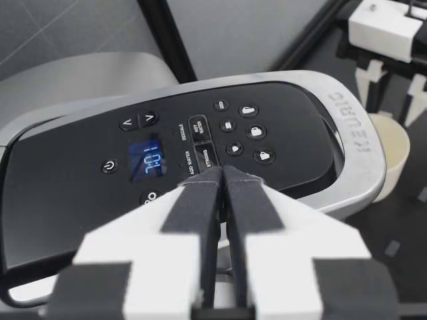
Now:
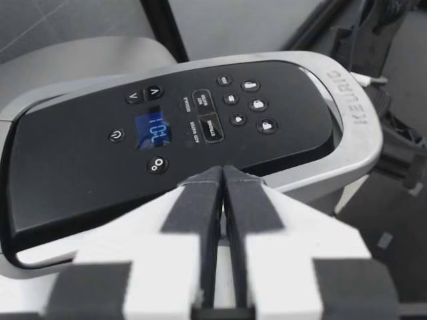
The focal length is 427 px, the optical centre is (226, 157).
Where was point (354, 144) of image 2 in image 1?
[356, 174]
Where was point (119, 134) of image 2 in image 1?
[112, 164]
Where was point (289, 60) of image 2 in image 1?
[290, 81]
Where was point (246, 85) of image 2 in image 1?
[244, 110]
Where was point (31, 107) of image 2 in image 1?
[25, 130]
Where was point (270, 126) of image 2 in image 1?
[268, 156]
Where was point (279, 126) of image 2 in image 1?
[278, 156]
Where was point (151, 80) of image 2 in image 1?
[147, 104]
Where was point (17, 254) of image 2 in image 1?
[9, 291]
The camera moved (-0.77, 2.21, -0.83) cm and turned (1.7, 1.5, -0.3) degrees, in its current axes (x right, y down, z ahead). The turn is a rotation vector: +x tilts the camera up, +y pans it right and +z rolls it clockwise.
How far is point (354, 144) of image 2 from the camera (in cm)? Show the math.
In image 1: (356, 174)
Lens distortion: small
Corrected for the turn = (356, 174) rotated by (-1.7, -1.5, 0.3) degrees = (344, 187)
Parallax in y = 187 − 144 = 43 px
Pixels from centre = 187 − 157 = 30 px
Depth = (focal length × move down − pixels from centre × move ahead) ÷ parallax = (427 × 2.21 − 30 × (-0.83)) ÷ 43 = (943.67 − (-24.9)) ÷ 43 = 968.57 ÷ 43 = 22.5 cm
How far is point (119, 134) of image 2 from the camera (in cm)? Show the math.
In image 1: (112, 164)
Lens distortion: small
Corrected for the turn = (112, 164) rotated by (-1.7, -1.5, 0.3) degrees = (100, 176)
Parallax in y = 176 − 134 = 42 px
Pixels from centre = 176 − 157 = 19 px
Depth = (focal length × move down − pixels from centre × move ahead) ÷ parallax = (427 × 2.21 − 19 × (-0.83)) ÷ 42 = (943.67 − (-15.77)) ÷ 42 = 959.44 ÷ 42 = 22.8 cm
